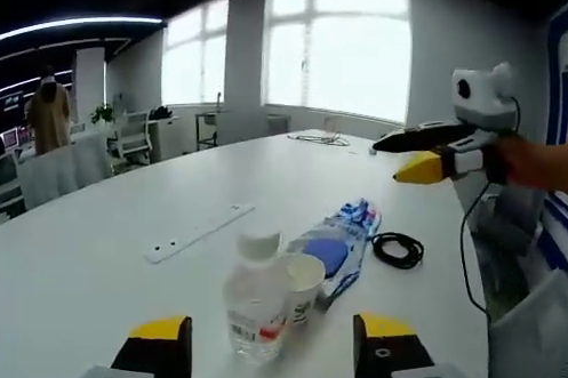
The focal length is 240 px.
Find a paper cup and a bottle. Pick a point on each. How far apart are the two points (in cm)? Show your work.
Paper cup: at (305, 268), depth ~ 30.5 cm
Bottle: at (255, 289), depth ~ 18.8 cm
Gap across the image ~ 5.8 cm
Depth gap = 30.5 - 18.8 = 11.7 cm
Total distance = sqrt(gap across the image**2 + depth gap**2) = sqrt(5.8**2 + 11.7**2) = 13.1 cm
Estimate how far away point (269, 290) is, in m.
0.19
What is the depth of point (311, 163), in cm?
100.7
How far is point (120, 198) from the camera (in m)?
0.63
